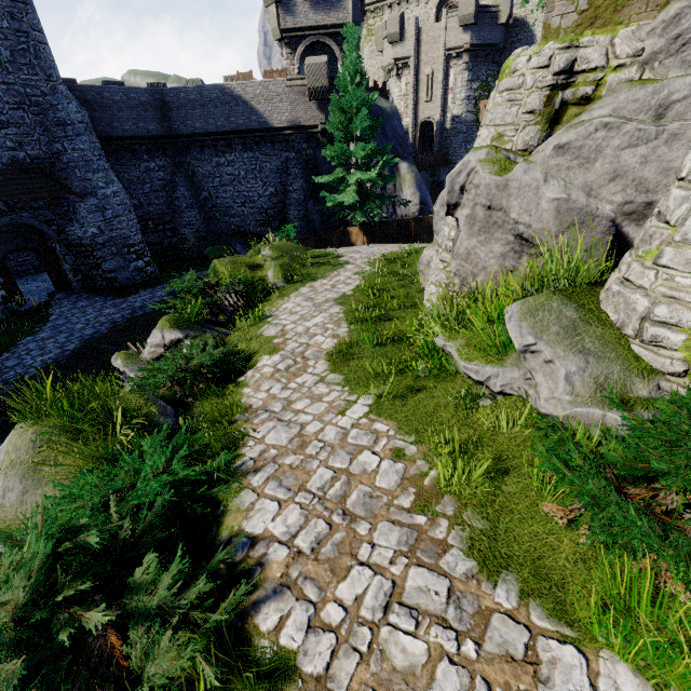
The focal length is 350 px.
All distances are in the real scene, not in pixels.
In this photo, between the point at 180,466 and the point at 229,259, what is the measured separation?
11083 mm

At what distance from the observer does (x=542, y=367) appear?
12.9 feet

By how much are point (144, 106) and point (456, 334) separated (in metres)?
26.5

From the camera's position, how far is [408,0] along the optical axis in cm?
3512

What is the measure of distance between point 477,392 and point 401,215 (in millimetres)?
22401

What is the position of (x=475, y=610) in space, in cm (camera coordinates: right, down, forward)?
(100, 204, 266)

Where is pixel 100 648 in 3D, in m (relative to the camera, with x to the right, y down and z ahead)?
(-1.81, 2.25, 2.56)

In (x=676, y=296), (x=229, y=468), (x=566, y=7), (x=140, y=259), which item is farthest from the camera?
(x=140, y=259)

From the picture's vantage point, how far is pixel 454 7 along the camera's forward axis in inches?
1574

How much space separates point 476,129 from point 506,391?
129ft

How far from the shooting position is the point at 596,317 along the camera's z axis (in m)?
4.12

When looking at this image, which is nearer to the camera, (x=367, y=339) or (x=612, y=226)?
(x=612, y=226)

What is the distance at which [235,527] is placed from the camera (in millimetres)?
3707

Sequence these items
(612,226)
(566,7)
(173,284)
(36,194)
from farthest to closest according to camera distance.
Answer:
(36,194)
(173,284)
(566,7)
(612,226)

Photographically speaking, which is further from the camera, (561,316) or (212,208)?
(212,208)

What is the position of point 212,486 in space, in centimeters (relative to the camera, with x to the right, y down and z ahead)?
(-169, 178, 437)

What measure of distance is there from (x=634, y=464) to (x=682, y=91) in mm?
5395

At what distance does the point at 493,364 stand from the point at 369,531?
102 inches

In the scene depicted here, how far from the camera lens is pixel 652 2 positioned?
5.38 m

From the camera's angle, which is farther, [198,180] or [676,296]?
[198,180]

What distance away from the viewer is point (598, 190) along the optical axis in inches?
198

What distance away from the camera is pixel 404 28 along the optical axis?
33.4 metres

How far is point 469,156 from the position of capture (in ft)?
18.9
